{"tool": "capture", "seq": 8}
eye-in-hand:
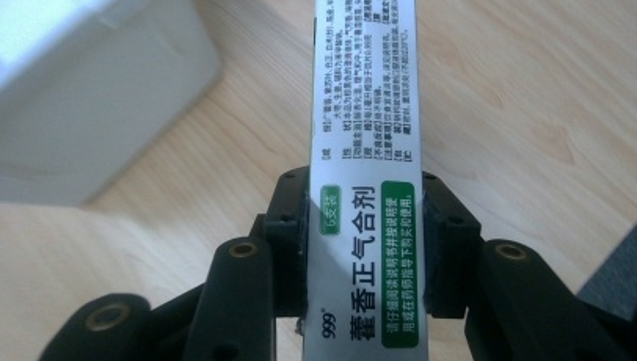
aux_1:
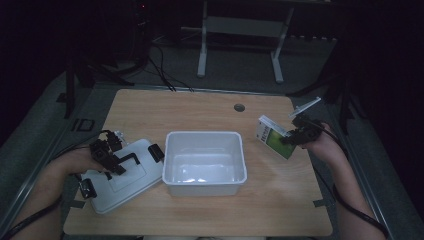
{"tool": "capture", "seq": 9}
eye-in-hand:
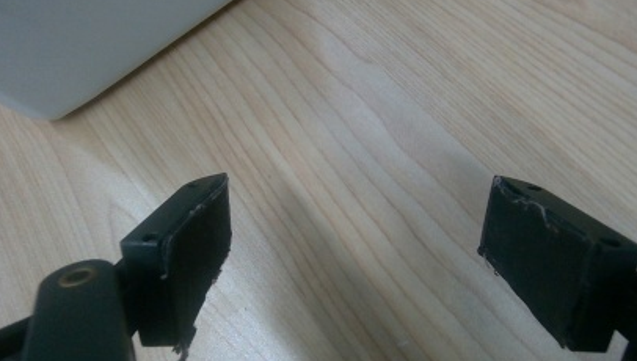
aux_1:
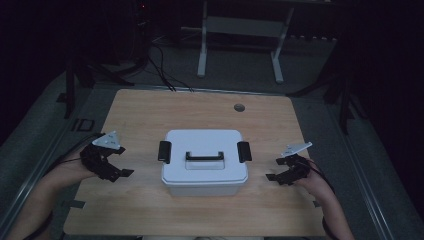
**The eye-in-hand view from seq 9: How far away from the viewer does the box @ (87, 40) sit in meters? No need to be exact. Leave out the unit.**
0.14

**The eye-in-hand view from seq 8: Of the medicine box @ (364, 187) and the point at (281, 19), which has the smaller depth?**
medicine box @ (364, 187)

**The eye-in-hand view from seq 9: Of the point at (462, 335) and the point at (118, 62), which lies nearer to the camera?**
point at (462, 335)

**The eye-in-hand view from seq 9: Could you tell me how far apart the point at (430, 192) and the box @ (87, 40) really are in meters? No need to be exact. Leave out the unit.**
0.15

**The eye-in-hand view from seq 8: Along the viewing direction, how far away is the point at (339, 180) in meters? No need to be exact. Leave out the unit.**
0.09

